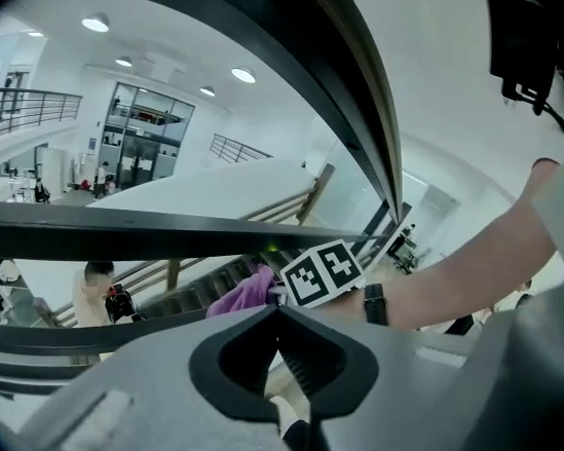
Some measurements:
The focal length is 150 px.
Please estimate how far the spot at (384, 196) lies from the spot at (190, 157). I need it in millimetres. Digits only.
7445

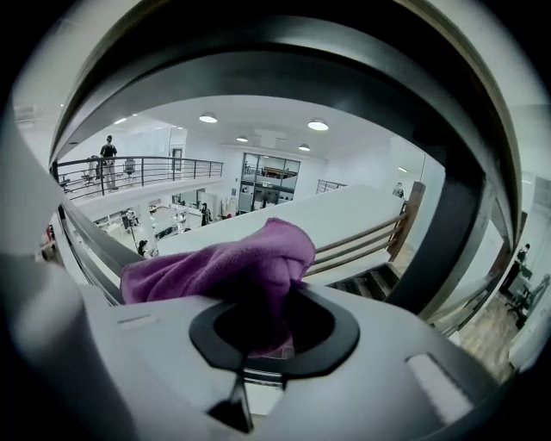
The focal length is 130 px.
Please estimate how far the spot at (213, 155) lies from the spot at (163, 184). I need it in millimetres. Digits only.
3642

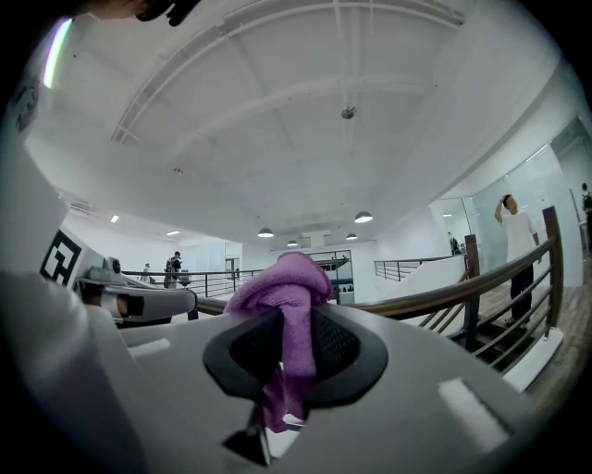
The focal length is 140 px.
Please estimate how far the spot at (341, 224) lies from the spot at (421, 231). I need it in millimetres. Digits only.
3893

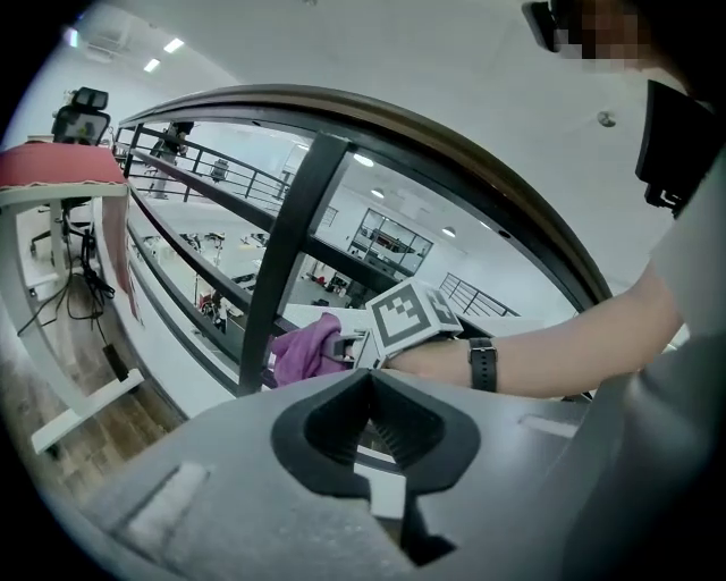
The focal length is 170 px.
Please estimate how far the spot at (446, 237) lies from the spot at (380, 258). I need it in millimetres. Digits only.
2996

